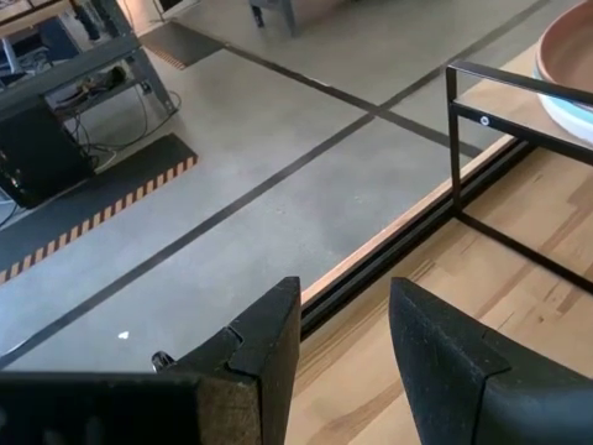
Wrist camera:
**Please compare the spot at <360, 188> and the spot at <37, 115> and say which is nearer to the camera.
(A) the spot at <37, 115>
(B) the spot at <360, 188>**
B

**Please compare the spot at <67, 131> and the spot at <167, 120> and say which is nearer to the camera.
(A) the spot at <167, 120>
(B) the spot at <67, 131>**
B

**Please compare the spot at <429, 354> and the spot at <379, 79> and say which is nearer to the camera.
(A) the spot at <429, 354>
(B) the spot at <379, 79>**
A

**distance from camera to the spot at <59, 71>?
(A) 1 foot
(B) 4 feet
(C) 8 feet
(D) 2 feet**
C

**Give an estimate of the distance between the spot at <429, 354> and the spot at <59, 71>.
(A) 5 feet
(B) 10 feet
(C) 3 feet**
B

